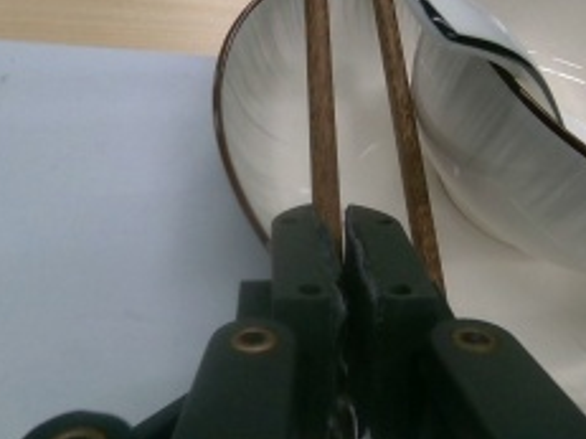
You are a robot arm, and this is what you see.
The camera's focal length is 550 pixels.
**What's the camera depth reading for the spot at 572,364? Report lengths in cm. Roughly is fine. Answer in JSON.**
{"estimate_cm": 17}

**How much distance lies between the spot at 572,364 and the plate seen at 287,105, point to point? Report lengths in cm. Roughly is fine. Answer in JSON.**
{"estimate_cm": 12}

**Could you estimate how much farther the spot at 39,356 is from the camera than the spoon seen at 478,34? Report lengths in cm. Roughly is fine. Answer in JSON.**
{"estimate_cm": 3}

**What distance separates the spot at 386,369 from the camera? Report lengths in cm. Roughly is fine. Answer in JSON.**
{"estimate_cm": 8}

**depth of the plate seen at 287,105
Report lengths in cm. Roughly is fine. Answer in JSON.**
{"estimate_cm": 19}

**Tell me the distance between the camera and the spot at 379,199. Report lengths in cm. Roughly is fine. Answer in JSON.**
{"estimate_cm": 18}

